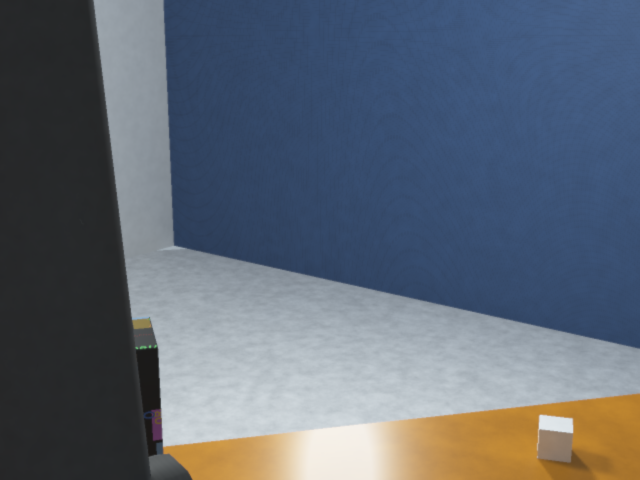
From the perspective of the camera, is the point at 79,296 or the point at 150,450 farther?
the point at 150,450

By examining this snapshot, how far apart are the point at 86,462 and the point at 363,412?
8.805 feet

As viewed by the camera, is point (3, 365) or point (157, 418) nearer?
point (3, 365)

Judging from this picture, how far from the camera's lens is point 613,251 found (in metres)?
3.54

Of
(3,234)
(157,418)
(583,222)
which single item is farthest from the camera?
(583,222)

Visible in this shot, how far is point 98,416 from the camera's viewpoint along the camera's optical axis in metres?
0.33

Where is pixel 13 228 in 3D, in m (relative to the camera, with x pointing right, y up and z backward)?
(-0.117, 0.004, -0.311)

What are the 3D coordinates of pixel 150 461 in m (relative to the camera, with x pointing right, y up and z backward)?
(-0.079, -0.103, -0.379)

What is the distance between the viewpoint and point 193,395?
308.1cm

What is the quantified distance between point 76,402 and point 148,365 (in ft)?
0.78

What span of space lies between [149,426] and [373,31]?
3697mm

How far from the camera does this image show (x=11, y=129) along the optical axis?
0.31m

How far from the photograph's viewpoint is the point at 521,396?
307.7cm

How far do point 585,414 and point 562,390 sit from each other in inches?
92.40

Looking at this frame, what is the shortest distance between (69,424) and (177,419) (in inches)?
104.64

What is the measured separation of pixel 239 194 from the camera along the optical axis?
4829 millimetres

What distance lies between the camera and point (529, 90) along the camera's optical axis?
3626 mm

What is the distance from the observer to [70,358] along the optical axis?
32.1 centimetres

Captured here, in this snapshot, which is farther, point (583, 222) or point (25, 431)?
point (583, 222)

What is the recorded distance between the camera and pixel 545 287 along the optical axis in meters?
3.76

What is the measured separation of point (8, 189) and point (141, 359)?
0.27 m

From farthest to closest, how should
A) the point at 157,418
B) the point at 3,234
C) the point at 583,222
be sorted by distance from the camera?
the point at 583,222, the point at 157,418, the point at 3,234

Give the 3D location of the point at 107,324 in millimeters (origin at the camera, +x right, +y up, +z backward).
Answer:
(-86, -34, -333)
